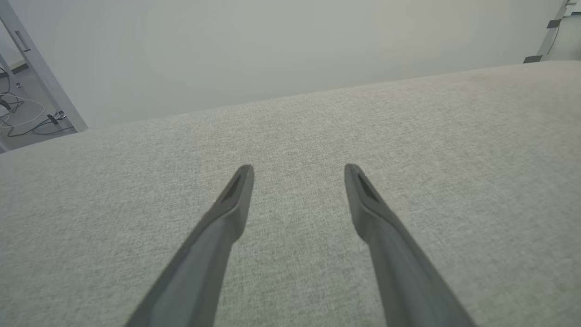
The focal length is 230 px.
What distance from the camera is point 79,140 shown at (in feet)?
0.81

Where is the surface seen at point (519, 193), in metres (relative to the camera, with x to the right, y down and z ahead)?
(0.147, 0.019, 0.140)

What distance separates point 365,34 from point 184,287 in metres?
0.56

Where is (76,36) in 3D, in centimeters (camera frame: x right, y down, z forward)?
(-39.4, -23.3, 39.0)

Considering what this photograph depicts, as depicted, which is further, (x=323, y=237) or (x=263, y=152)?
(x=263, y=152)

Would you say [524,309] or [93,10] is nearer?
[524,309]

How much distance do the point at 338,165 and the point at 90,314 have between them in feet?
0.54

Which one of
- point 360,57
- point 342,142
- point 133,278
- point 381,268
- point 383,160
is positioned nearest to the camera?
point 381,268

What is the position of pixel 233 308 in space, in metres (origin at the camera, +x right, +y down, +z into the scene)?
(-0.026, 0.066, 0.105)

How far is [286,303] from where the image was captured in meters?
0.10

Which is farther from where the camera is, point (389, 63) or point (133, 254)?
point (389, 63)

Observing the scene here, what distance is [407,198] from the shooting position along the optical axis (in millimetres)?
143

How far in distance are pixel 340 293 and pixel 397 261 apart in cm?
5.6

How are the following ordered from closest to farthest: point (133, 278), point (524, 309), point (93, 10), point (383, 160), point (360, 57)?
point (524, 309) → point (133, 278) → point (383, 160) → point (93, 10) → point (360, 57)

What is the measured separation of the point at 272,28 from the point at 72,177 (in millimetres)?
407

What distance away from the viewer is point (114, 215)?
149 mm

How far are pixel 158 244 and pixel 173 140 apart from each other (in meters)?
0.12

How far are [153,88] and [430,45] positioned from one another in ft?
2.09

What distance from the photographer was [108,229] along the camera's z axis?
5.56 inches

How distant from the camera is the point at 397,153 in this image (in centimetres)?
17.7

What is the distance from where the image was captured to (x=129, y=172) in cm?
18.3

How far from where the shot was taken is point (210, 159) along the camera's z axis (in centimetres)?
18.8

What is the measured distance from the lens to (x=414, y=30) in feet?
1.61
